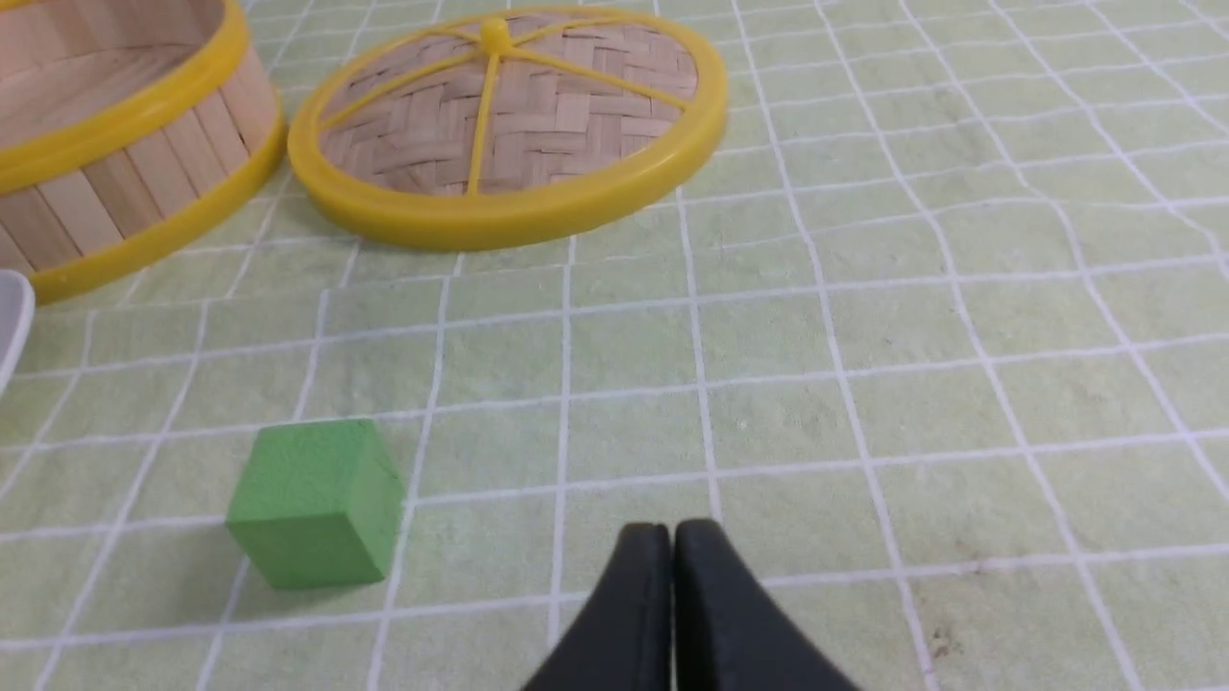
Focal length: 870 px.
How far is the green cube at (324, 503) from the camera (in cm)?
25.4
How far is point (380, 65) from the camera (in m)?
0.481
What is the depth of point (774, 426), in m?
0.292
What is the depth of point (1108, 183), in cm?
37.5
